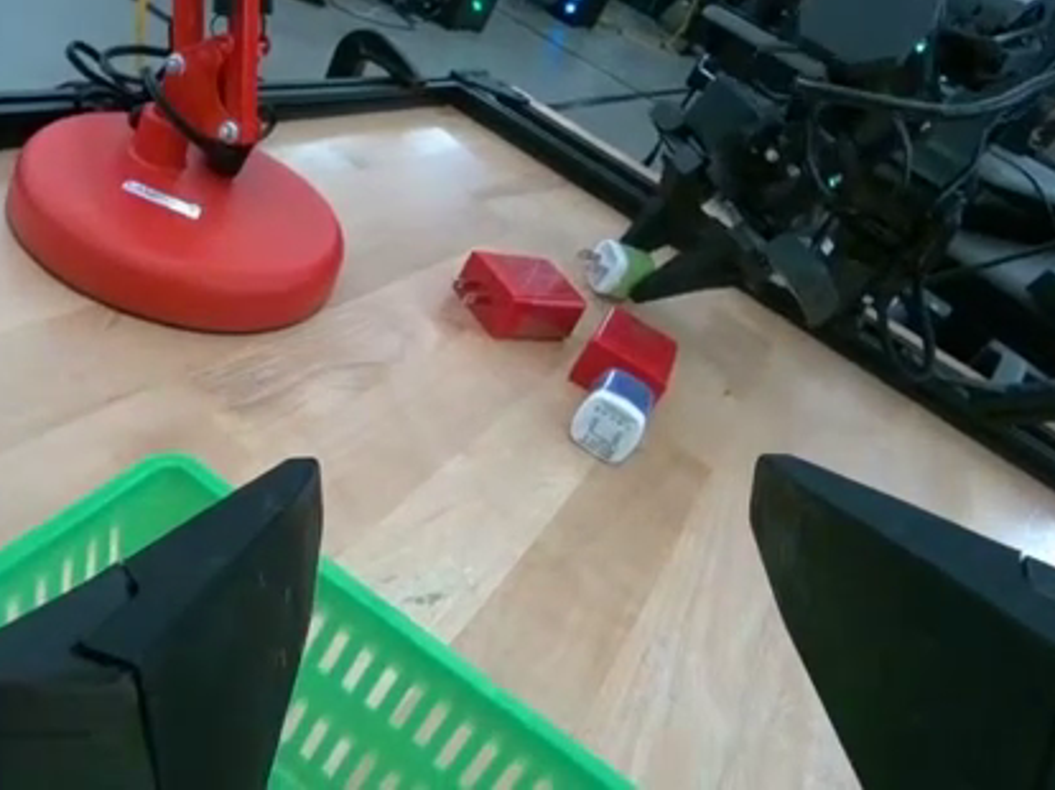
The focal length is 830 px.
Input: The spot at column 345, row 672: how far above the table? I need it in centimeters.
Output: 4.3
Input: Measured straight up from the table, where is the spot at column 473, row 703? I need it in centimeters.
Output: 5.4
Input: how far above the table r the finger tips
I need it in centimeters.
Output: 13.8
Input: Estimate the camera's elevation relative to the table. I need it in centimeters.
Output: 20.3
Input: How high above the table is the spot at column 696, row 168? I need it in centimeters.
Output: 9.1
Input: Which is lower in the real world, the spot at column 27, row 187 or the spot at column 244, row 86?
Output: spot at column 27, row 187
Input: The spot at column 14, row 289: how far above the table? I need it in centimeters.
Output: 0.0
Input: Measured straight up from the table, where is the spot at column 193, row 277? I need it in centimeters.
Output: 2.1
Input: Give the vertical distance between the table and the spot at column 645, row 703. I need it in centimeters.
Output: 0.0
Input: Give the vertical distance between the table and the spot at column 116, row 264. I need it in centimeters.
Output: 1.7
